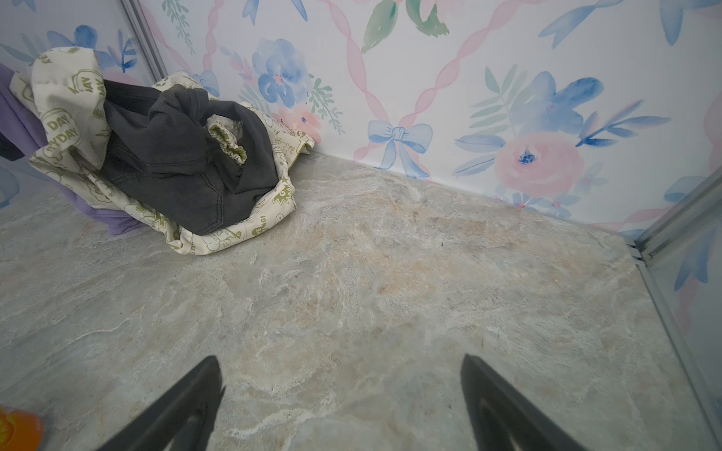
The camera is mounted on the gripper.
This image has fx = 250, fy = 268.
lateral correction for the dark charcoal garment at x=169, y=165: Left: 23.6 cm.
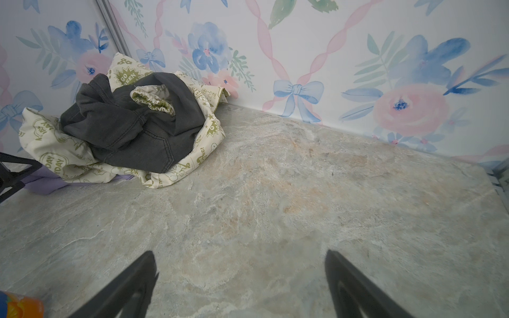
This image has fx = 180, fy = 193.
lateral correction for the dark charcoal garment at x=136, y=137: Left: 21.3 cm.
